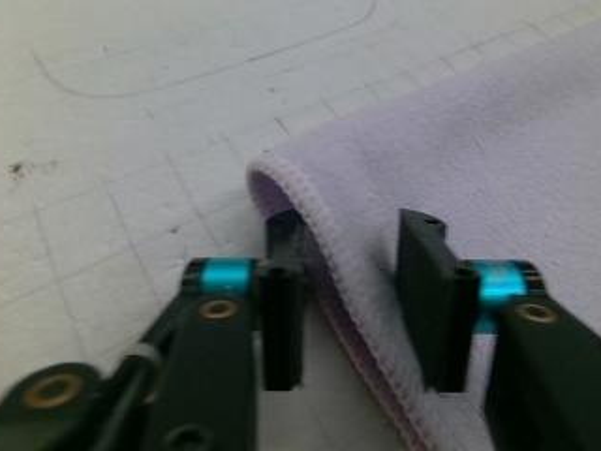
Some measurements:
- What is the direct line distance between the spot at pixel (556, 346) and the spot at pixel (246, 290) (cm)? No need to be exact. Don't use digits.
- five centimetres
- When you look at this picture and think about how far things are from the camera, which would you say is nearer, the spot at pixel (391, 94) or the spot at pixel (487, 279)?
- the spot at pixel (487, 279)
- Which one is deeper in the image, the spot at pixel (556, 346) or the spot at pixel (106, 192)?
- the spot at pixel (106, 192)
- How much extra depth does the spot at pixel (177, 72) have over the spot at pixel (209, 217) (cm)? No need to be exact. Don't use digits.
- three centimetres
- Camera-to-spot at pixel (246, 290) range (cm)? No need to be exact. Don't use digits.
- eight centimetres
- Find the real distance, not the image one, between the spot at pixel (177, 72) and the spot at pixel (106, 192). In cm, please. No need to be exact. Don't use digits.
- six centimetres
